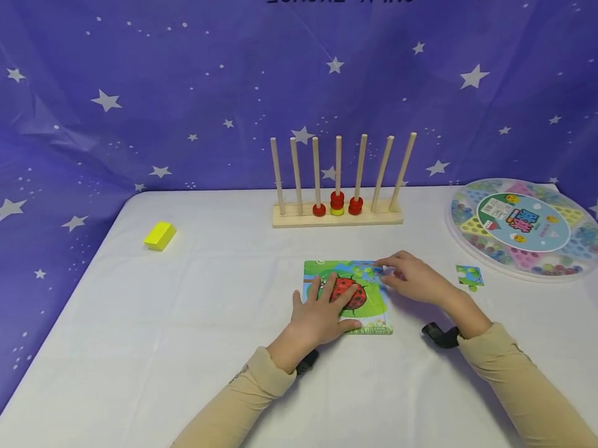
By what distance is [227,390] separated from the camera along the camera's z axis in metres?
0.36

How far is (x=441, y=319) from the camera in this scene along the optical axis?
0.44 meters

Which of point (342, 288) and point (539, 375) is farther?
point (342, 288)

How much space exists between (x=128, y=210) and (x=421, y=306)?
660mm

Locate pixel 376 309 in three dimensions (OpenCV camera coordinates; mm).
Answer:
(131, 159, 487)

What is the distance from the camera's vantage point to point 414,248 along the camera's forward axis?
56.7 centimetres

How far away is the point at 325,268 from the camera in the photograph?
54.2cm

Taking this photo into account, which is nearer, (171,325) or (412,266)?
(412,266)

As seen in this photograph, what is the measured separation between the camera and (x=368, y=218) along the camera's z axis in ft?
2.03

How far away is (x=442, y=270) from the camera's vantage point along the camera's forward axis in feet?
1.75

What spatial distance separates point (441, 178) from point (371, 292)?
14.47 inches

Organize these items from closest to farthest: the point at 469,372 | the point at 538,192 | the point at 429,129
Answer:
the point at 469,372
the point at 429,129
the point at 538,192

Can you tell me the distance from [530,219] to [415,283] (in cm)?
35.7

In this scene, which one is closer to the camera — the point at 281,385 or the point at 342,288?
the point at 281,385

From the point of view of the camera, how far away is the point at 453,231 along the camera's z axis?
577 mm

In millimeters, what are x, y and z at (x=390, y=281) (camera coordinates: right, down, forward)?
(148, 103, 465)

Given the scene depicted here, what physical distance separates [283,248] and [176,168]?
1.093 ft

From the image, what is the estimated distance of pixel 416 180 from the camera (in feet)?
2.24

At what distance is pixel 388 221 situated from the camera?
2.004 feet

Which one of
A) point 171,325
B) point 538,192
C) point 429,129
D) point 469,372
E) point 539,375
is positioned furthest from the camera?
point 538,192

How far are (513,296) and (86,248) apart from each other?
2.704 ft

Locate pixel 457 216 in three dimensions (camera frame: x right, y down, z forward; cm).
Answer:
(33.2, -1.7, 60.1)

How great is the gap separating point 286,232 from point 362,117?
0.945 feet
